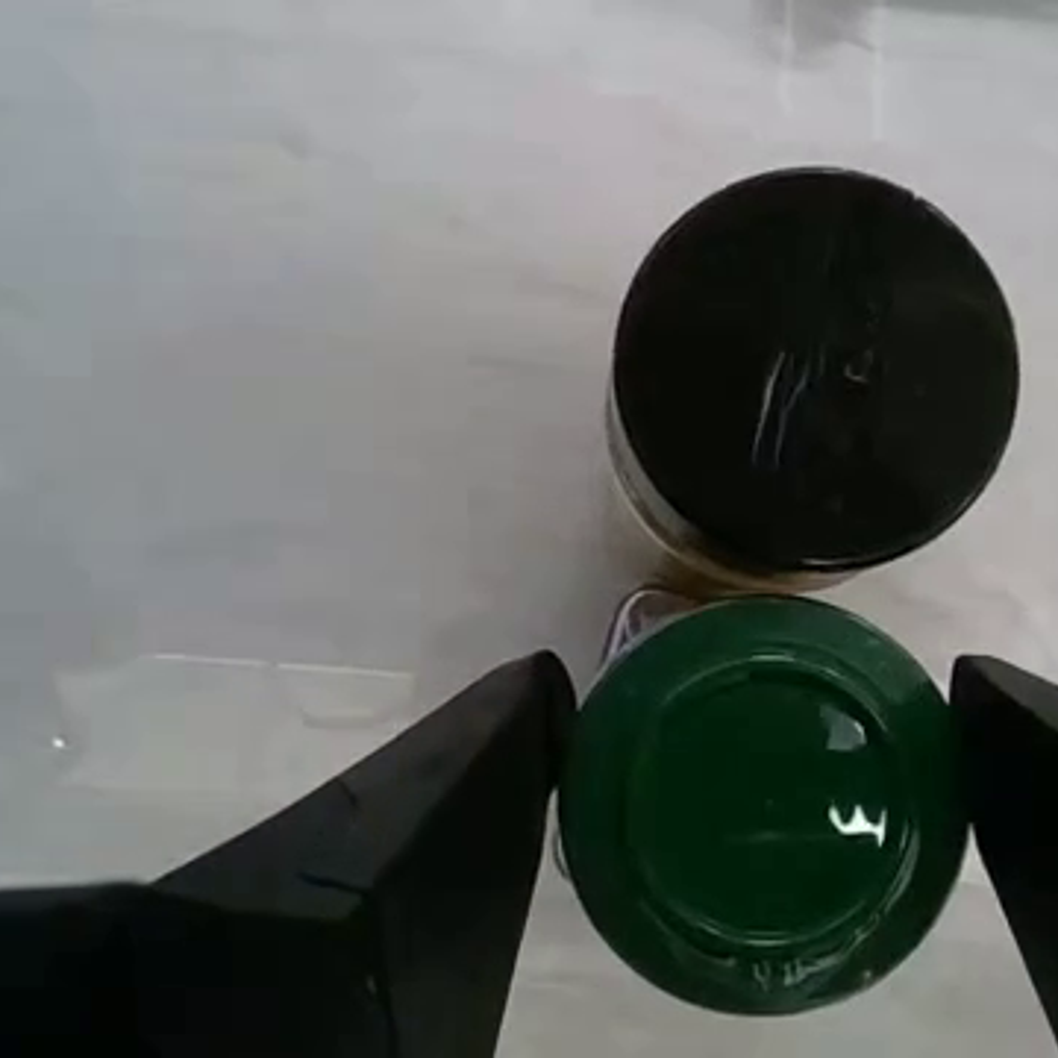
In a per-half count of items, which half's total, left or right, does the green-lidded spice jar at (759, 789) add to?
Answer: Right.
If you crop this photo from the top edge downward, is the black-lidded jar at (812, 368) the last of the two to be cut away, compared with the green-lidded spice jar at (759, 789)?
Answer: No.
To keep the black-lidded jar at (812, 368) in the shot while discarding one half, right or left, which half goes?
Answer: Left.
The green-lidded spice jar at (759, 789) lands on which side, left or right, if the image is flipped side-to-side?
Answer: Left.
